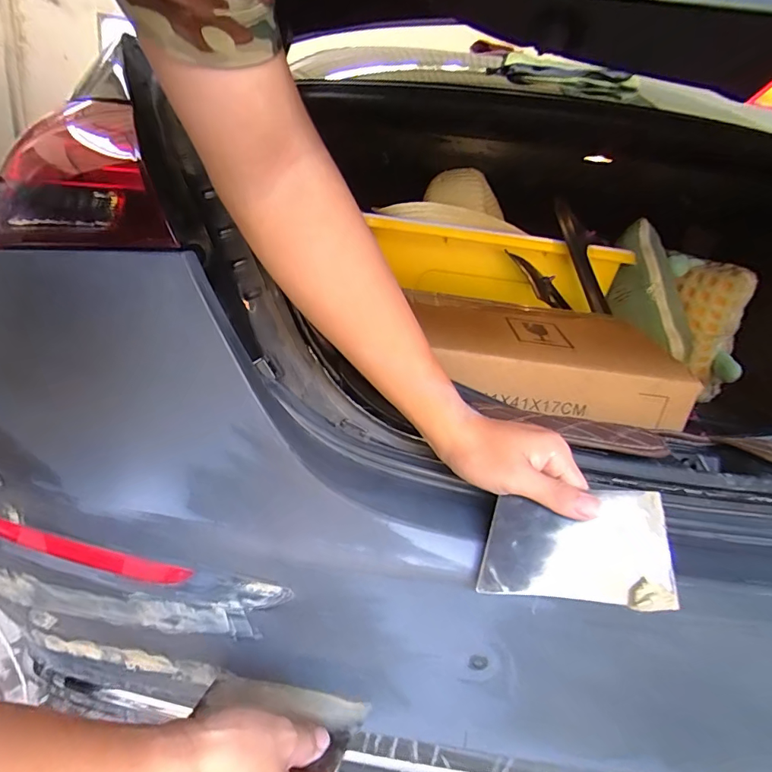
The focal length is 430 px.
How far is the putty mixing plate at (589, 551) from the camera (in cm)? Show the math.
Edge pixels: (481, 556), (671, 556)
Physical size ~ 13.6 cm
Size in the image = 671 - 481 = 190 px
Depth = focal length * physical size / size in the image = 430 * 13.6 / 190 = 30.8 cm
